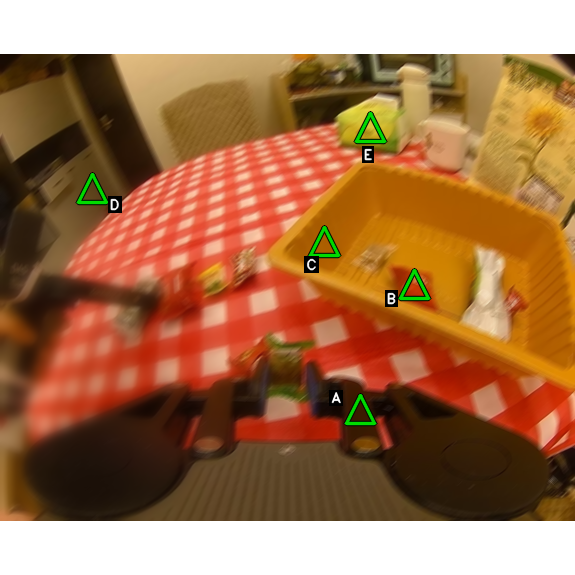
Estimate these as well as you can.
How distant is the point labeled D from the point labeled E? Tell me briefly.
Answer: Straight line: 299.2 cm.
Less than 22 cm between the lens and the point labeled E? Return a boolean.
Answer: False
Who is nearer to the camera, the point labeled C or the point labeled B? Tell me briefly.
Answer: The point labeled B, by the look of it.
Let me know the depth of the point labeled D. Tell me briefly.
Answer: About 215.7 cm from the camera.
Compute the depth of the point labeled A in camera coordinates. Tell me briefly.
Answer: The point labeled A sits about 7.4 cm away.
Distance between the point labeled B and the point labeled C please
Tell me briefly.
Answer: Around 10.0 cm, point to point.
